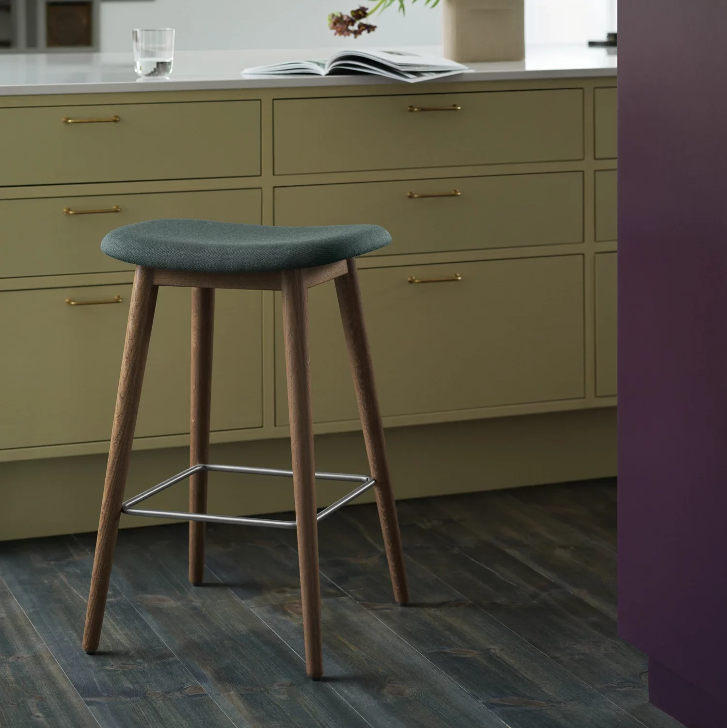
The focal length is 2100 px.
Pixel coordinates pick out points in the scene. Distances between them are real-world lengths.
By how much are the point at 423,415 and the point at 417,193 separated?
0.52 m

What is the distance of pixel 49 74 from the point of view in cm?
460

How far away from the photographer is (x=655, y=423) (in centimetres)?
294

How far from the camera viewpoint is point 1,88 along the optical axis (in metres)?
4.07

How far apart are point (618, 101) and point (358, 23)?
2.46 m

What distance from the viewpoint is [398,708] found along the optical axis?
3209mm

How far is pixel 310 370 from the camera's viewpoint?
467 centimetres

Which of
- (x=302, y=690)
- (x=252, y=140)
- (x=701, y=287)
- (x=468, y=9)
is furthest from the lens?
(x=468, y=9)

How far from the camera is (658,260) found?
2.87 metres

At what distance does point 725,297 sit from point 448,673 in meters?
1.01

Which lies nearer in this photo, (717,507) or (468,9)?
(717,507)

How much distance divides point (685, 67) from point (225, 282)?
0.91m

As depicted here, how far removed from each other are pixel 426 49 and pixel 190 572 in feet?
7.88

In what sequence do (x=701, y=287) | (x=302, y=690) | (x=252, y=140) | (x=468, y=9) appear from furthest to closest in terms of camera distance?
(x=468, y=9) > (x=252, y=140) > (x=302, y=690) > (x=701, y=287)

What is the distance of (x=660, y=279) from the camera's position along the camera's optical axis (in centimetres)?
287

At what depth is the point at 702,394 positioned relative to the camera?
2762 mm

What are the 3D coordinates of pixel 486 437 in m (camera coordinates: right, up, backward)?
(0.30, -0.18, -5.07)

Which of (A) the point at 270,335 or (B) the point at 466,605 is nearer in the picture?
(B) the point at 466,605

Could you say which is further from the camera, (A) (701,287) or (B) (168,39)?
(B) (168,39)

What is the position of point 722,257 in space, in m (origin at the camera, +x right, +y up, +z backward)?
(0.45, 0.13, -2.64)

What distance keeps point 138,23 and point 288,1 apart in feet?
2.61

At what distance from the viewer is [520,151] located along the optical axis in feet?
15.6

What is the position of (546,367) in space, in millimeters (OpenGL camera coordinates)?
(431, -9, -4950)
